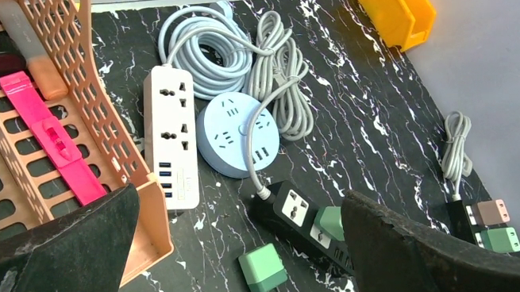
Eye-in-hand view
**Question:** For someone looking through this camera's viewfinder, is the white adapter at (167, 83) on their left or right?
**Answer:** left

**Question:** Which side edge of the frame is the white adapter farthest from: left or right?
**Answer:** right

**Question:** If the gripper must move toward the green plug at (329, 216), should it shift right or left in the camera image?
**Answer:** right

